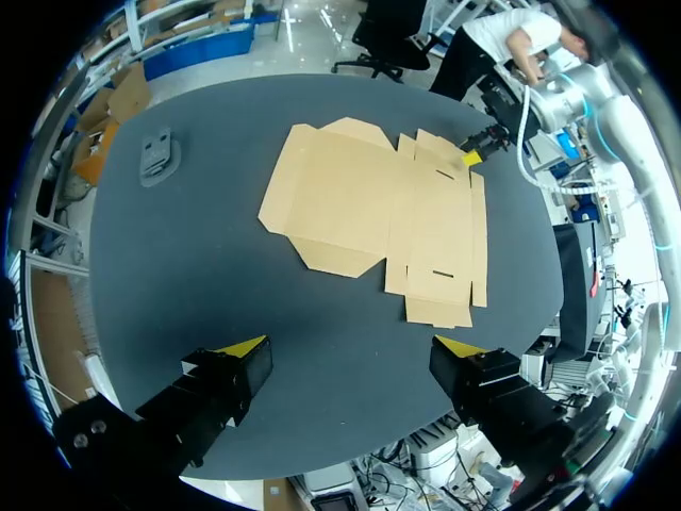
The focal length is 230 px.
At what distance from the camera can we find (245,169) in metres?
0.277

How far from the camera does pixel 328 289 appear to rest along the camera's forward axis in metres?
0.287

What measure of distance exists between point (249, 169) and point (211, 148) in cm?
8.4

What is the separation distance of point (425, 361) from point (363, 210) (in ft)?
0.817

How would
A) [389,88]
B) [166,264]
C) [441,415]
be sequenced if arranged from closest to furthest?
1. [166,264]
2. [441,415]
3. [389,88]

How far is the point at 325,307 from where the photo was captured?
0.282 metres

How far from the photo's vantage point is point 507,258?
1.339ft

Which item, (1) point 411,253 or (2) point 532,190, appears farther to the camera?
(2) point 532,190

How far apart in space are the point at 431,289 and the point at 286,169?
0.282m

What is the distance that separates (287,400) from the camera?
0.809 feet

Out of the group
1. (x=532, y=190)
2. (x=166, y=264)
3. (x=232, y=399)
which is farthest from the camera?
(x=532, y=190)

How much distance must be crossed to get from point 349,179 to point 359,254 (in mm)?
116

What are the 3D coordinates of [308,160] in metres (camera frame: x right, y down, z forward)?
(-0.063, -0.153, 0.306)

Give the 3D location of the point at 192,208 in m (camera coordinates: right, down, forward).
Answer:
(-0.218, -0.076, 0.247)

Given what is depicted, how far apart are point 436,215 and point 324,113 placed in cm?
26.7

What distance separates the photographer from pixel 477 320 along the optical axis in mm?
355

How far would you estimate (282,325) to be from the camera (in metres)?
0.263

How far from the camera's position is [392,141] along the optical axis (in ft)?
1.179

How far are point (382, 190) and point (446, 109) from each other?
1.187 feet

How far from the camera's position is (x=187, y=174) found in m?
0.249

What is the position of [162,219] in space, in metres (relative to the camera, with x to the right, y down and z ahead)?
(-0.265, -0.061, 0.230)

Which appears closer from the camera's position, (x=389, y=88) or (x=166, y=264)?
(x=166, y=264)

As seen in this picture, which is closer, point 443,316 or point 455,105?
point 443,316
